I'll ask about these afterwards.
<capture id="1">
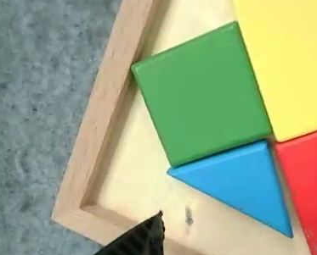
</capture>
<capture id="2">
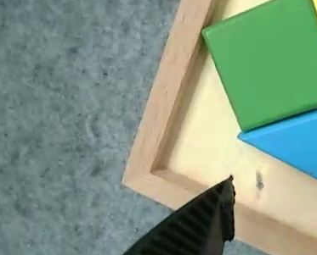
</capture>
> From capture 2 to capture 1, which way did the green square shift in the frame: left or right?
left
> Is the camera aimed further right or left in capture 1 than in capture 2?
right
